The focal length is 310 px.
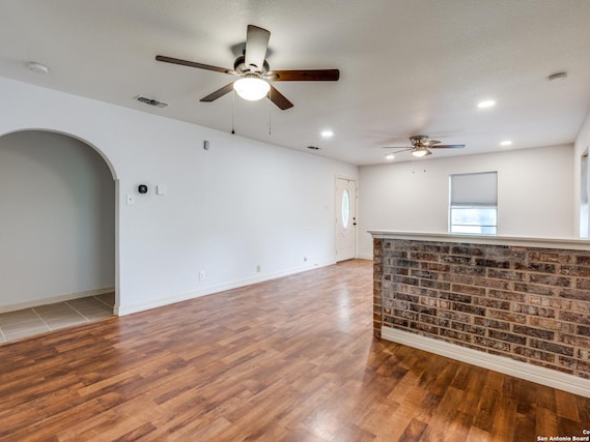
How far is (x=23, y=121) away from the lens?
3114 mm

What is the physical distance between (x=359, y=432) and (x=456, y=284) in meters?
1.53

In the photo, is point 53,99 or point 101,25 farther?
point 53,99

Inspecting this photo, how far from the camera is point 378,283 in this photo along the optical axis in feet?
10.4

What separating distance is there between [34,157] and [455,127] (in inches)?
238

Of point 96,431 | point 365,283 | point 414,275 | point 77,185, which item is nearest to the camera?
point 96,431

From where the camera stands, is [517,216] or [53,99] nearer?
[53,99]

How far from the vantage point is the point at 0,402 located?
213 centimetres

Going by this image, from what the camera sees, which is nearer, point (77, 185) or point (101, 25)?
point (101, 25)

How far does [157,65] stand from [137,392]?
2.68 m

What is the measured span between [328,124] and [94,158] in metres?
3.67

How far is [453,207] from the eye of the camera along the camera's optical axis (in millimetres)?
7159

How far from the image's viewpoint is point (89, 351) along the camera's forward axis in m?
2.89

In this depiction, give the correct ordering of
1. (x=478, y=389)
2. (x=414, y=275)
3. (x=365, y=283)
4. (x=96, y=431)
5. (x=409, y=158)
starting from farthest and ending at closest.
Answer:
(x=409, y=158) > (x=365, y=283) > (x=414, y=275) > (x=478, y=389) > (x=96, y=431)

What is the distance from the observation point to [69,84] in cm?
315

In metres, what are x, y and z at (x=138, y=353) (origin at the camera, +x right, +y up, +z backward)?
(-1.44, -1.22, -2.85)

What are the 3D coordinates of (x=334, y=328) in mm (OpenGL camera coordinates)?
(438, -1199, -3448)

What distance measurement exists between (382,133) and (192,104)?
2940 mm

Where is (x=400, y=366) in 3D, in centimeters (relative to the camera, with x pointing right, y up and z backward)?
(89, -123, -260)

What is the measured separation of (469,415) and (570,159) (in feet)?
19.8

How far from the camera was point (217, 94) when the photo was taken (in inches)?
106

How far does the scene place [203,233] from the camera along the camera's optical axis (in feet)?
15.8

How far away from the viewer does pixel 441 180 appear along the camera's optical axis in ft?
23.7
